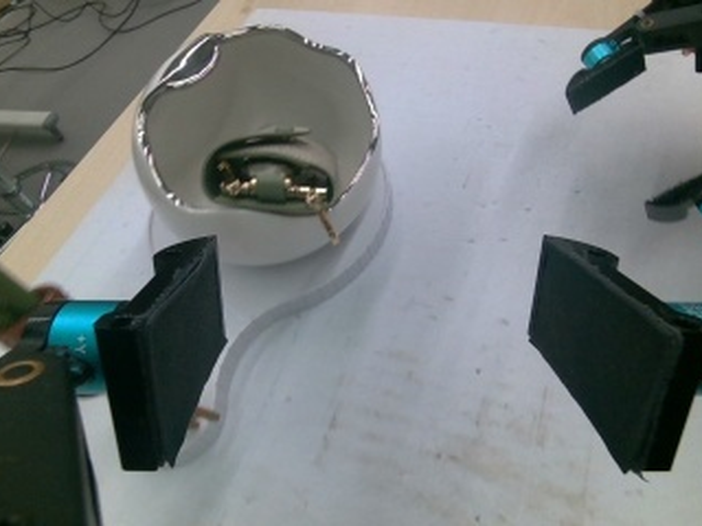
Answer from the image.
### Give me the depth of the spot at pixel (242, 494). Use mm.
232

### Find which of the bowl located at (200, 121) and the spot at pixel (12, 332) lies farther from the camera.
bowl located at (200, 121)

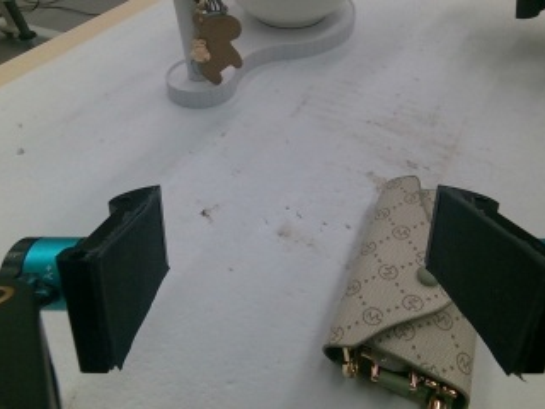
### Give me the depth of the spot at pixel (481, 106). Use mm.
304

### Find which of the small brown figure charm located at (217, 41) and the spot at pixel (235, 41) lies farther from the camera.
spot at pixel (235, 41)

